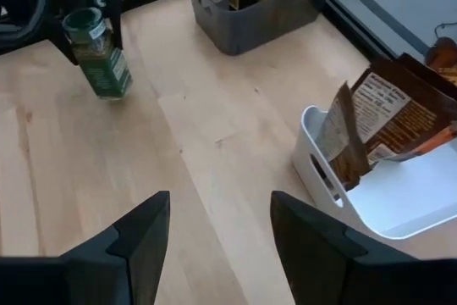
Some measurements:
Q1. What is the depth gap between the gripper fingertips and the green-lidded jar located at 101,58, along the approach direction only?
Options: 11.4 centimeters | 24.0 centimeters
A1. 24.0 centimeters

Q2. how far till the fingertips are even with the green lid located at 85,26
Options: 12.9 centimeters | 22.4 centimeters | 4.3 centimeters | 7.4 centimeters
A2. 22.4 centimeters

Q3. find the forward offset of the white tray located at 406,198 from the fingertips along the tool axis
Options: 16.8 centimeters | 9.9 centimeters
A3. 16.8 centimeters

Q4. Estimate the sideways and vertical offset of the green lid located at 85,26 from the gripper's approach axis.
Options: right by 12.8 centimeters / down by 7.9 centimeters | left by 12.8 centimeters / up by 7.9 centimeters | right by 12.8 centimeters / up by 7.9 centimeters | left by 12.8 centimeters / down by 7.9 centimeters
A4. left by 12.8 centimeters / up by 7.9 centimeters

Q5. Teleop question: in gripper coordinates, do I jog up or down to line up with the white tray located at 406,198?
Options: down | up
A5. down

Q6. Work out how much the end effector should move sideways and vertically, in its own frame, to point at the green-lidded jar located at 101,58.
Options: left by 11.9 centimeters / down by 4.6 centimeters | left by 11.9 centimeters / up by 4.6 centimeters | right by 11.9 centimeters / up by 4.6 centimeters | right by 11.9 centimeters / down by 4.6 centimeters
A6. left by 11.9 centimeters / up by 4.6 centimeters

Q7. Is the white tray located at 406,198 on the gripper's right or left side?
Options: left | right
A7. right

